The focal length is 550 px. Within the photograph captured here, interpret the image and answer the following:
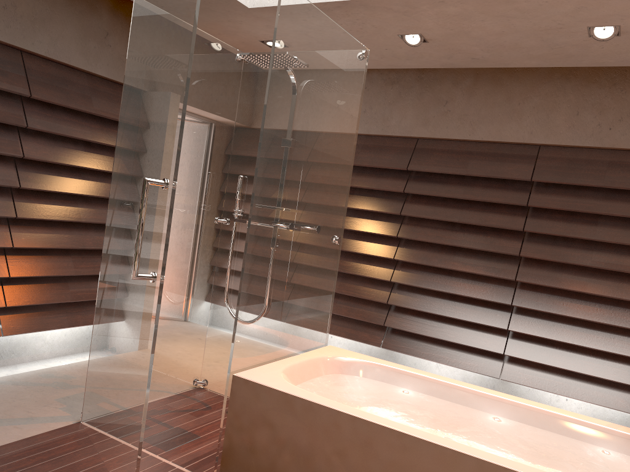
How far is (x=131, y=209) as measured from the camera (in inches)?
96.5

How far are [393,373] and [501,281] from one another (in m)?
1.76

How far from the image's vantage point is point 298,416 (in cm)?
220

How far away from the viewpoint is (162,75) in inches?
89.6

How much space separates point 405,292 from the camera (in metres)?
4.58

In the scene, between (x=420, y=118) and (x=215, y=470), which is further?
(x=420, y=118)

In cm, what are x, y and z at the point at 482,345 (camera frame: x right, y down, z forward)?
(129, 85, 421)

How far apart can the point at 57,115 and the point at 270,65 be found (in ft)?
6.56

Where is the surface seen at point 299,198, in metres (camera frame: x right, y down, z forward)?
(-0.07, -0.18, 2.67)

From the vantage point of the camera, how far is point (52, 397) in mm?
3088

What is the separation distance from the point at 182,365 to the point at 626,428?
2429 mm

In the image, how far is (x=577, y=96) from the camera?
4.00 metres

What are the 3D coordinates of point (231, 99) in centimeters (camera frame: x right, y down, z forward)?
(-53, -87, 347)

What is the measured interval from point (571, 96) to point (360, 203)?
1.82m

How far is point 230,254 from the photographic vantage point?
3471 millimetres

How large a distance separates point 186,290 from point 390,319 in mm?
1924

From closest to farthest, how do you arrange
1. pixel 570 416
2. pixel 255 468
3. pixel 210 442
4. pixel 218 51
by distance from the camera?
pixel 255 468 → pixel 570 416 → pixel 210 442 → pixel 218 51

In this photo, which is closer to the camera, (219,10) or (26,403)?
(26,403)

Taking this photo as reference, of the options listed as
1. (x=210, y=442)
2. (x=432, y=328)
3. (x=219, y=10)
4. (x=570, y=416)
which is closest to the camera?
(x=570, y=416)

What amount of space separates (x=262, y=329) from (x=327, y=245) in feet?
2.17

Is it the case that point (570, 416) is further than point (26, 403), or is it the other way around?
point (26, 403)

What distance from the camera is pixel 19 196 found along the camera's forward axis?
3.48 metres

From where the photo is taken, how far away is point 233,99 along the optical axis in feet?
11.4
